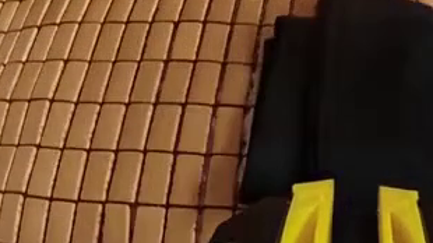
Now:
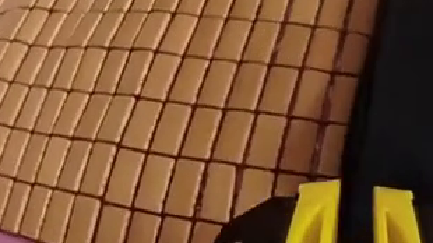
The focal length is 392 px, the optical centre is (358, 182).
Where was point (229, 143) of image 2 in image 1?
[124, 183]
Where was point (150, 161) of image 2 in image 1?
[54, 207]
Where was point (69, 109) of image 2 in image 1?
out of view
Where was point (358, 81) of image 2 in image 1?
[242, 111]
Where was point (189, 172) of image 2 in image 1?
[89, 214]
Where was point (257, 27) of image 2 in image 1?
[143, 67]
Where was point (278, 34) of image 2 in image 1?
[162, 72]
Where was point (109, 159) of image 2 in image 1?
[18, 208]
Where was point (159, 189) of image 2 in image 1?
[65, 233]
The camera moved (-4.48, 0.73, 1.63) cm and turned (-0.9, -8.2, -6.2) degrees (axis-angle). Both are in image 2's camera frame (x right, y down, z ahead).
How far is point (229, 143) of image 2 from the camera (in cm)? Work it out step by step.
Same point in image 1: (124, 183)
Lens distortion: too large to triangulate
Depth ≈ 26.8 cm
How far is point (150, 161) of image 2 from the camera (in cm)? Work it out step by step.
Same point in image 1: (54, 207)
Lens distortion: too large to triangulate
Depth ≈ 26.0 cm
